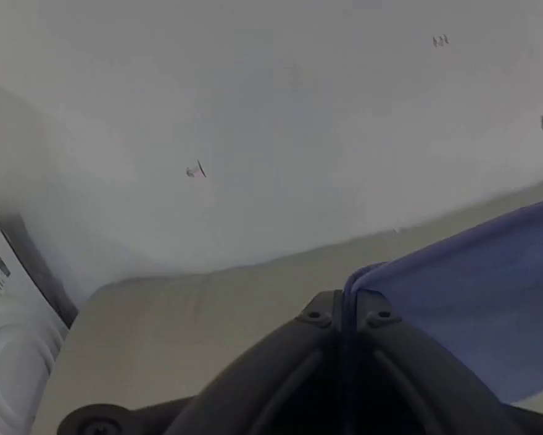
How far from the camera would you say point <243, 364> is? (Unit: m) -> Somewhere near 0.083 m.
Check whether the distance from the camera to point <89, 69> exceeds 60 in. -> no
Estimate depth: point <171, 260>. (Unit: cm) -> I'd say 99.9 cm.
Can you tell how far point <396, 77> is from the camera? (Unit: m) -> Roughly 0.722 m from the viewpoint.
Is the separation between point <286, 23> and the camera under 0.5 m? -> no
